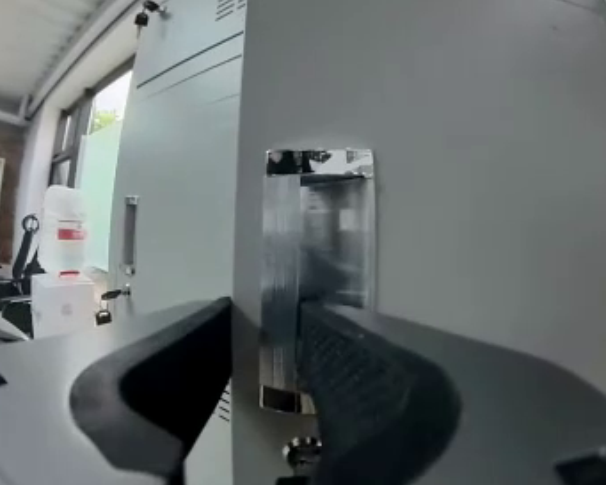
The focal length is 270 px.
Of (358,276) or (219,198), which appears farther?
(219,198)

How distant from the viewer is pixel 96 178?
1.843m

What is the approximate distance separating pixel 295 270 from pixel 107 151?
2.370 meters

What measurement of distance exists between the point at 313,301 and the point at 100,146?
2.566 meters

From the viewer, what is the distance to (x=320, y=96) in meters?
0.101

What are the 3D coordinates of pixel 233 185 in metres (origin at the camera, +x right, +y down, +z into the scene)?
(-0.063, -0.050, 0.234)

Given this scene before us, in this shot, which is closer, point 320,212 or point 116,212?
point 320,212

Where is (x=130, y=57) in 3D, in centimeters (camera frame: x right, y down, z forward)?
(-141.9, -144.2, 156.2)

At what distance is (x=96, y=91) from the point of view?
192.5cm

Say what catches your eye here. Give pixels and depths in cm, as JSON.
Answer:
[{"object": "handle", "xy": [317, 242], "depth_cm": 10.9}]

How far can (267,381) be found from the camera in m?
0.117

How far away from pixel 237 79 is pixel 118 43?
2178 mm

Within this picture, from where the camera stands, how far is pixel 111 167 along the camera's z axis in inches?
67.17

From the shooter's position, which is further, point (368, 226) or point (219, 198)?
point (219, 198)

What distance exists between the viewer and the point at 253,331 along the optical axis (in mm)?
113

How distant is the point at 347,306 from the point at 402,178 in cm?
5.5

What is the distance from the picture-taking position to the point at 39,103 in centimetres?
212.0

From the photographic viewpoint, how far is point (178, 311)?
9.8 cm
